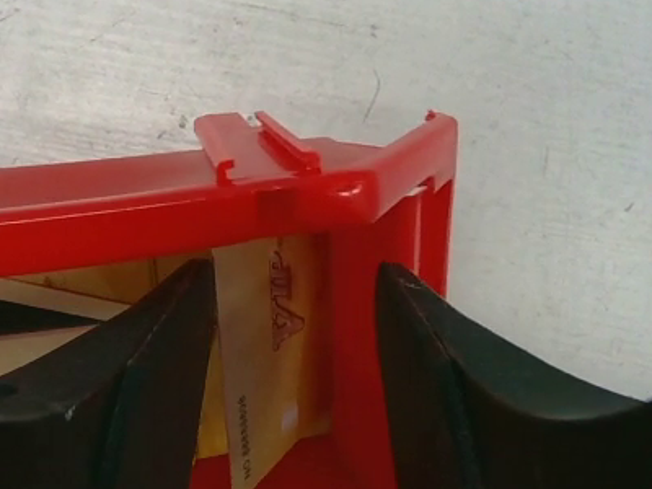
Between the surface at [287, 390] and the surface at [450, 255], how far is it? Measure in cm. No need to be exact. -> 8 cm
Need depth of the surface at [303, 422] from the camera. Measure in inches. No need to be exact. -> 8 in
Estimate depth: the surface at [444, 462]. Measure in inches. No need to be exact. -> 3 in
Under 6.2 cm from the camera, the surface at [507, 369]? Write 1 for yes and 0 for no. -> 0
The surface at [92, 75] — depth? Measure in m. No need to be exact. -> 0.22 m
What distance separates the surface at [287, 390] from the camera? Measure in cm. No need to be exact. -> 19 cm
